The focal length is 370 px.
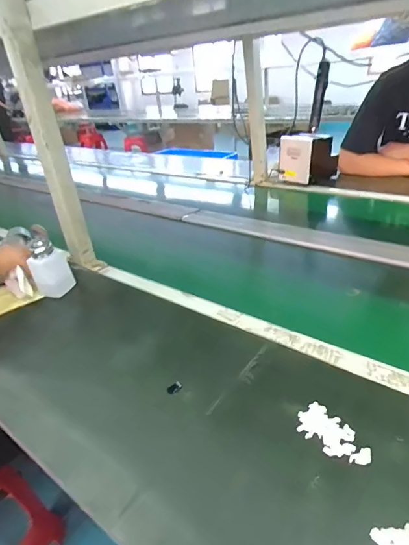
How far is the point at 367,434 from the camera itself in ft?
1.248

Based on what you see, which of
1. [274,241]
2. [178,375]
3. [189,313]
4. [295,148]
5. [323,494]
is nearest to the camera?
[323,494]

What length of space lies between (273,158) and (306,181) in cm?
13.9

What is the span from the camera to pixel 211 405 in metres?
0.441

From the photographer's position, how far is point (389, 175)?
1.274 m

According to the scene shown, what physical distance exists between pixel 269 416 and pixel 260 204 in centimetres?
98.2

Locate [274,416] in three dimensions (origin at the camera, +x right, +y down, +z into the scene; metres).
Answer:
(0.081, 0.165, 0.416)

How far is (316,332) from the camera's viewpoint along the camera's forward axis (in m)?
1.517

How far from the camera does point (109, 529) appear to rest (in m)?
0.335

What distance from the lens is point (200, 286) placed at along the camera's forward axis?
68.94 inches

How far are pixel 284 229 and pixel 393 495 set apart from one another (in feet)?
3.500

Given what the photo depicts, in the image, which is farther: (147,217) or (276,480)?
(147,217)

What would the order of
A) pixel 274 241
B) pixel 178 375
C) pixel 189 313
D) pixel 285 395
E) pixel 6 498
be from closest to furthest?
pixel 285 395
pixel 178 375
pixel 189 313
pixel 6 498
pixel 274 241

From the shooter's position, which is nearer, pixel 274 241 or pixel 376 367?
pixel 376 367

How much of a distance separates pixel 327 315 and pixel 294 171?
627 mm

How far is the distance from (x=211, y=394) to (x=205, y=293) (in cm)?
132.3

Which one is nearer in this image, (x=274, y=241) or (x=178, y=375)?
(x=178, y=375)

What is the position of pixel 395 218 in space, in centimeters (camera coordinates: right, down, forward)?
(69.8, -19.8, 132.9)

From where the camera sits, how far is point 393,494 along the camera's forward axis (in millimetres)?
329

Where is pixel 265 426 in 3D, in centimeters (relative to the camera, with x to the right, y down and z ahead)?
(6.9, 17.3, 40.6)

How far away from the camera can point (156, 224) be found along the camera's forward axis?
1.516 metres

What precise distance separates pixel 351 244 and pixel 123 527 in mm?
1216

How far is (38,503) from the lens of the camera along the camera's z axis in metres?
1.040
